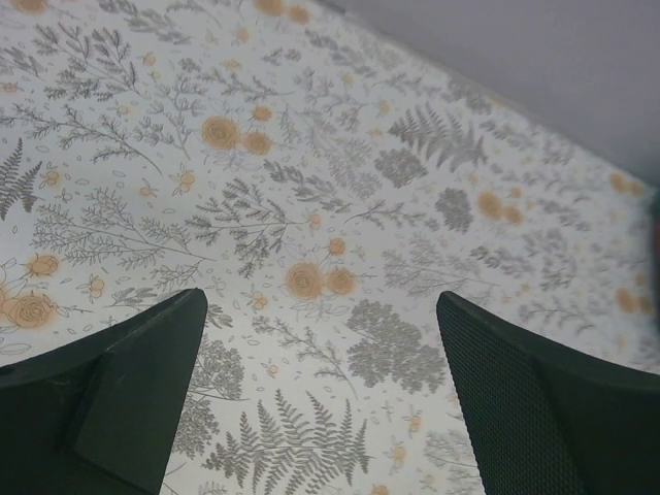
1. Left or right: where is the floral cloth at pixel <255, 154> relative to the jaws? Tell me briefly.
Easy: left.
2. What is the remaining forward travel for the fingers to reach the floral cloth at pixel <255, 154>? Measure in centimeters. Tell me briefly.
Around 28 cm forward.
